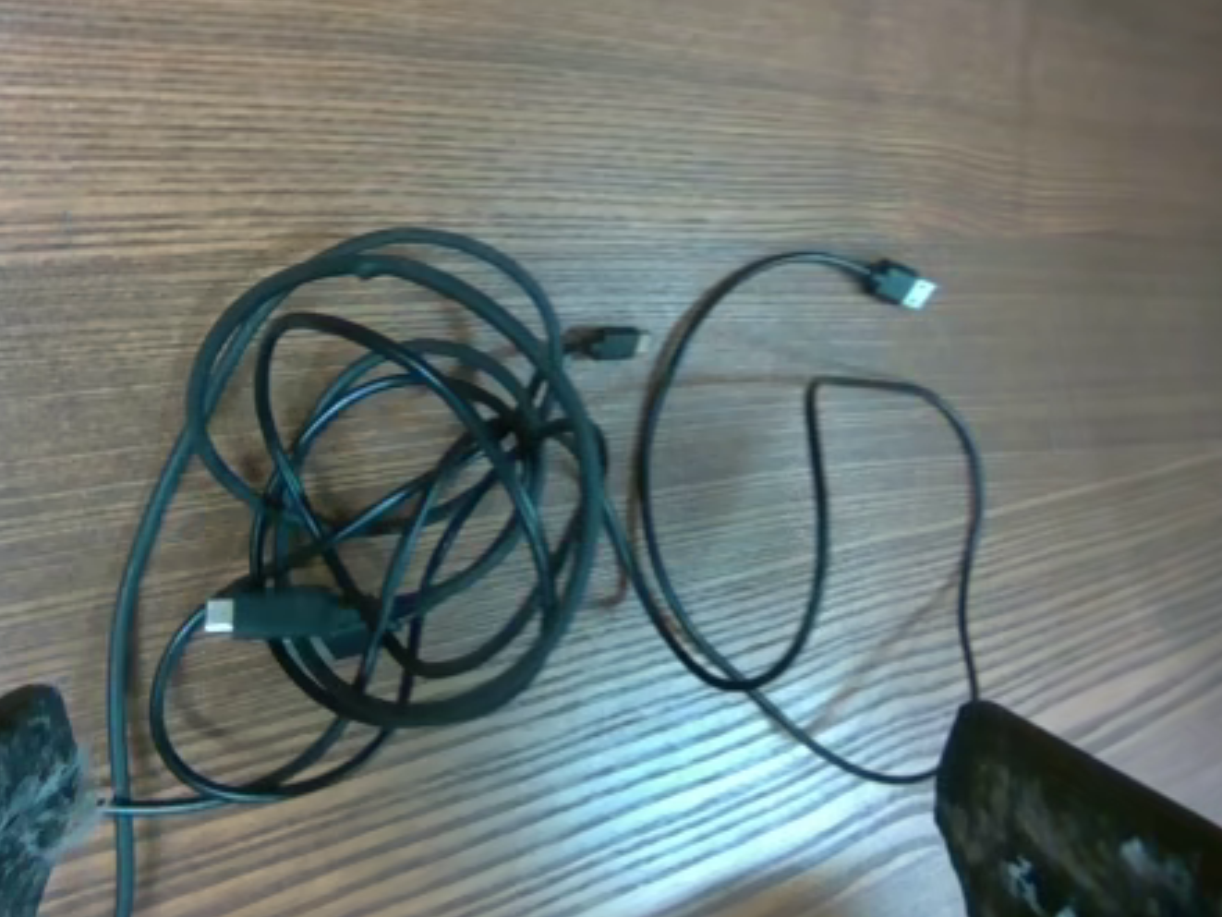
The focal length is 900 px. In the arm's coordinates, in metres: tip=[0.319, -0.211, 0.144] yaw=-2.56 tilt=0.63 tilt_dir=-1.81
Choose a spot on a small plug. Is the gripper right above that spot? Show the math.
Small plug: pixel (899, 283)
Spot straight below the gripper: (224, 528)
Gap right in the picture ≈ 0.244 m
Gap up in the picture ≈ 0.079 m
Picture right, in the arm's axes = (cos(yaw), sin(yaw)) = (cos(-2.56), sin(-2.56)) = (-0.836, -0.549)
Picture up, in the arm's axes = (-sin(yaw), cos(yaw)) = (0.549, -0.836)
Move = gap right × picture right + gap up × picture up = 0.244 × (-0.836, -0.549) + 0.079 × (0.549, -0.836) = (-0.161, -0.200) m
Target = tip + move = (0.319, -0.211) + (-0.161, -0.200) = (0.158, -0.411) m
Length of the move = √((-0.161)² + (-0.200)²) = 0.257 m
Lined up (within 0.02 m)? 0.257 ≥ 0.02, so no
